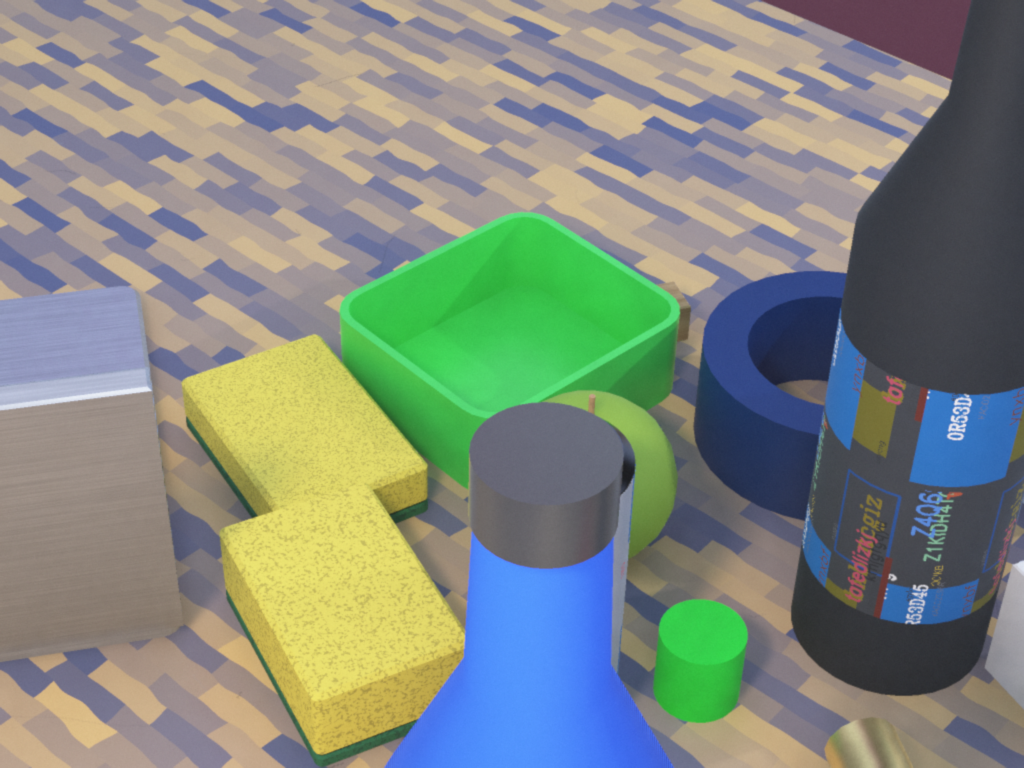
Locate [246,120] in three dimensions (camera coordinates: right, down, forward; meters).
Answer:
(-0.145, -0.144, 1.017)

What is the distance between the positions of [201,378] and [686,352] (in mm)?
225

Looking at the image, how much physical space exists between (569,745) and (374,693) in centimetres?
28.2

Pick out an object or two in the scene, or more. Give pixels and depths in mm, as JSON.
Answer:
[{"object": "tray", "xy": [504, 333], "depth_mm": 872}, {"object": "cylinder", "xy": [699, 660], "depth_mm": 679}]

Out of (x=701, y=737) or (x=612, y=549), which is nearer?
(x=612, y=549)

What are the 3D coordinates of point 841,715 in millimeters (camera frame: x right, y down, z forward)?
(124, 125, 702)

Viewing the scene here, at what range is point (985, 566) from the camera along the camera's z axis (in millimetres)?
675

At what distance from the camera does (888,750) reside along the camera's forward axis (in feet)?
2.15

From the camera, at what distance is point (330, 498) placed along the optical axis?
73.1 cm

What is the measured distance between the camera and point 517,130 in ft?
3.33

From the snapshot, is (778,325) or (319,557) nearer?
(319,557)

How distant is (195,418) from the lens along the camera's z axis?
0.80 meters

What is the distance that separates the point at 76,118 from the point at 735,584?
1.561ft

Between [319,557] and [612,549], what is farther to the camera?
[319,557]

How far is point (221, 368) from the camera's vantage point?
81.0 centimetres

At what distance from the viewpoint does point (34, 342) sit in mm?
846

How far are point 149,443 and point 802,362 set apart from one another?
1.203 feet

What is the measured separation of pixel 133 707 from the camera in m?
0.70
